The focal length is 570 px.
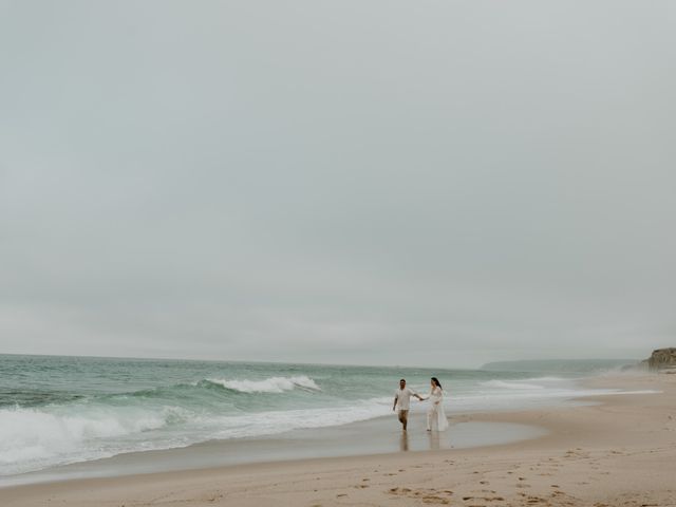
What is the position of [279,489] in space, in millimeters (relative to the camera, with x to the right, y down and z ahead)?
(-841, 3387, 8117)

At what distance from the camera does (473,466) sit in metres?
9.56

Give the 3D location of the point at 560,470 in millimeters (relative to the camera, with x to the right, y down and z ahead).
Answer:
(3463, 3381, 8812)

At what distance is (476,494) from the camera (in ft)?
23.4

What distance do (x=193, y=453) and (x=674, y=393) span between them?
98.2 feet

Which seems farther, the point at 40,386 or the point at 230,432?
the point at 40,386

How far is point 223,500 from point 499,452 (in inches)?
255

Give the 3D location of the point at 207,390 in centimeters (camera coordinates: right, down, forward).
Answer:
(-731, 766, 3169)

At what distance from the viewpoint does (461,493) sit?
7.27m

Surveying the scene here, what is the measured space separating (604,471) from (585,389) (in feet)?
131

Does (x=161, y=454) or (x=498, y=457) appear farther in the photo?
(x=161, y=454)

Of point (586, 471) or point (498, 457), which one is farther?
point (498, 457)

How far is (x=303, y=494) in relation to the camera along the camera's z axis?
25.0 ft

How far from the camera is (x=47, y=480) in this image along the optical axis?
1009cm

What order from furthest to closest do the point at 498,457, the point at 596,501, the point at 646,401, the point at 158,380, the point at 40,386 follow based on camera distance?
the point at 158,380
the point at 40,386
the point at 646,401
the point at 498,457
the point at 596,501

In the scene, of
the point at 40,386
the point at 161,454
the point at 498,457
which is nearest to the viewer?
the point at 498,457

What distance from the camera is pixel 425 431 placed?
55.3 ft

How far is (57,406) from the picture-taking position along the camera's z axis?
19938 millimetres

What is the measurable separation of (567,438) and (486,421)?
5.34 metres

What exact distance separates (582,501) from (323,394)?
104 feet

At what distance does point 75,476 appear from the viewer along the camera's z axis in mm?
10336

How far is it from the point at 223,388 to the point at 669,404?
22915 mm

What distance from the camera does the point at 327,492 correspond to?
7668 millimetres
